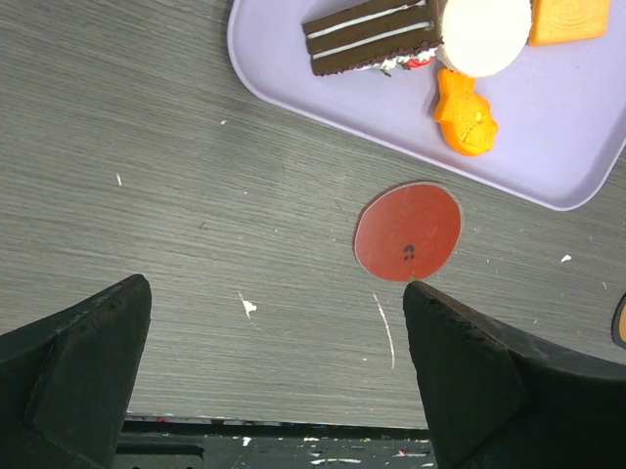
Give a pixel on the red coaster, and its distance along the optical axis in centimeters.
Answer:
[408,233], 31.7 centimeters

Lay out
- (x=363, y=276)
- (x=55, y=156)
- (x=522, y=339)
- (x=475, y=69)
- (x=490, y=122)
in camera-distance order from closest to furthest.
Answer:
(x=522, y=339) → (x=55, y=156) → (x=475, y=69) → (x=490, y=122) → (x=363, y=276)

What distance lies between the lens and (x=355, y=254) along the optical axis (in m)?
0.309

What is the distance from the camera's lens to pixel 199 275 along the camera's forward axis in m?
0.275

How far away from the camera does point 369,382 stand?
359 mm

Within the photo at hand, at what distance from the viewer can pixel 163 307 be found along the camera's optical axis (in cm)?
27.5

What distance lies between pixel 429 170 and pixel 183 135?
0.559 feet

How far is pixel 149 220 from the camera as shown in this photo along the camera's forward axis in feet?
0.827

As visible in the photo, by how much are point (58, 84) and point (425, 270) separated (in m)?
0.275

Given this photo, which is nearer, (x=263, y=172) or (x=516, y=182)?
(x=263, y=172)

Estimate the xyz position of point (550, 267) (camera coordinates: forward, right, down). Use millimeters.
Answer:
(379, 204, 28)

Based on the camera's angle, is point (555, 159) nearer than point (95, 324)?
No

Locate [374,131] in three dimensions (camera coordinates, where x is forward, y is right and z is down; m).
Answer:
(0.278, 0.039, -0.067)

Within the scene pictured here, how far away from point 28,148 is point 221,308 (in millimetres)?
152

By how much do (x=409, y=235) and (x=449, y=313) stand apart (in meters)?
0.210

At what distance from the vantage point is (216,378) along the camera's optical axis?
1.011ft

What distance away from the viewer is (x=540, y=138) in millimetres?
324

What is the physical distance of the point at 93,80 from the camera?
0.712 ft
